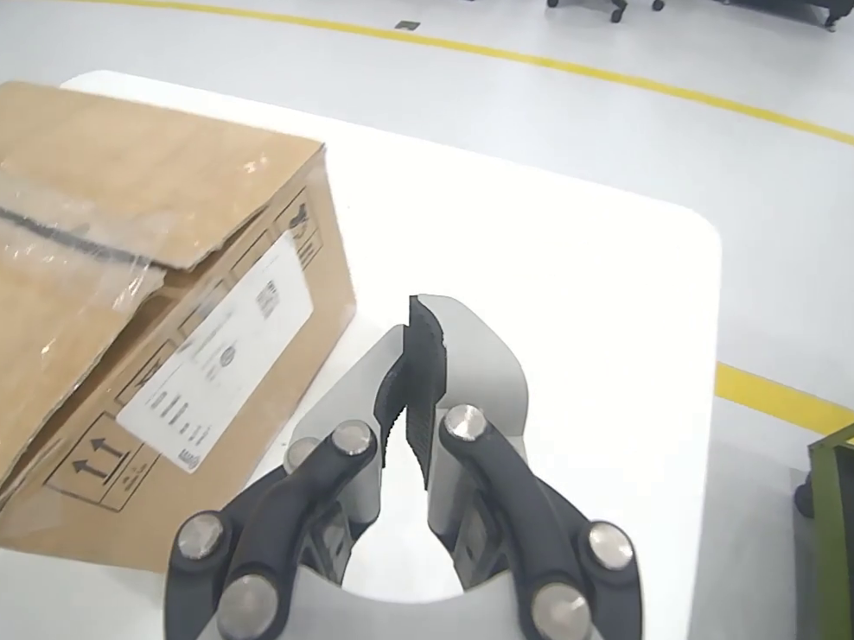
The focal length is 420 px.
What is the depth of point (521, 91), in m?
1.80
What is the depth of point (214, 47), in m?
2.09
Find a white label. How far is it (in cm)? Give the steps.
Location: (216, 357)
Edges: (152, 447), (305, 277)
Size in pixels = √((305 - 152)² + (447 - 277)²) = 229 px
Real size ≈ 12.9 cm
Distance from the camera = focal length · real size / size in pixels = 420 · 12.9 / 229 = 23.7 cm
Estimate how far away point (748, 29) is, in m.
2.20
